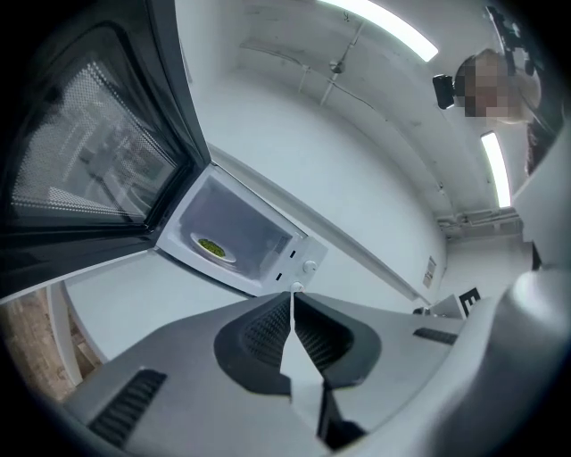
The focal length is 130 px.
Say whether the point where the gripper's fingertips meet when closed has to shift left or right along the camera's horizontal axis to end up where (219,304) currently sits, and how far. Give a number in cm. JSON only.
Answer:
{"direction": "left", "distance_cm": 15.0}

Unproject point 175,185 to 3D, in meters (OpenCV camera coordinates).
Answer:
(-0.209, -0.079, 0.205)

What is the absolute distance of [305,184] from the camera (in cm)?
144.8

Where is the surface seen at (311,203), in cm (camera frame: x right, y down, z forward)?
(27.3, -26.3, 144.4)

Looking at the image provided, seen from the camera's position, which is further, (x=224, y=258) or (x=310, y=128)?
(x=310, y=128)

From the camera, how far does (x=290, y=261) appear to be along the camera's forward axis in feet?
1.307

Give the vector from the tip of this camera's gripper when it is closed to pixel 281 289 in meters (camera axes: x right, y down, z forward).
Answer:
(-0.023, 0.126, 0.255)

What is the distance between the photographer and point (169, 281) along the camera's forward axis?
0.196 meters

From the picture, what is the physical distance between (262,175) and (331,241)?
1.088 meters

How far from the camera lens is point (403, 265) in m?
1.640

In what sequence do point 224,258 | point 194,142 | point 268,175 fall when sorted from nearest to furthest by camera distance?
point 194,142, point 224,258, point 268,175

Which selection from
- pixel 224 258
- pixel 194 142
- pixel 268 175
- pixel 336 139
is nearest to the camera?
pixel 194 142

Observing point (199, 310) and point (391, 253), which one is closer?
point (199, 310)

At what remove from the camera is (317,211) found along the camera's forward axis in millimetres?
1445

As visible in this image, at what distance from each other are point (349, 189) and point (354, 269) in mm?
1007

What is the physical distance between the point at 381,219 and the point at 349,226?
561 mm

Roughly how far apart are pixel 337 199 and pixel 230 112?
1.773 meters

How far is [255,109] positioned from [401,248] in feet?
9.400

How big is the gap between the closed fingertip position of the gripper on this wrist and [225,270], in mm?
273

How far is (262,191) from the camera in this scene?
1.487 meters

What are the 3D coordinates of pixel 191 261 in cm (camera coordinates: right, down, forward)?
(-22.6, 8.3, 27.5)

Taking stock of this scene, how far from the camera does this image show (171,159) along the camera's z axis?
15.6 cm

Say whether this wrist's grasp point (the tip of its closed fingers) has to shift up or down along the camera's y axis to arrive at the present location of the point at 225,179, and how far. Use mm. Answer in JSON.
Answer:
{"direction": "up", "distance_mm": 166}

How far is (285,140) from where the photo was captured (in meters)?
1.458

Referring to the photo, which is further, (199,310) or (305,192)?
(305,192)

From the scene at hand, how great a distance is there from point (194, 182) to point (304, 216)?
1.351 meters

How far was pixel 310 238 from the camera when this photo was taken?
397mm
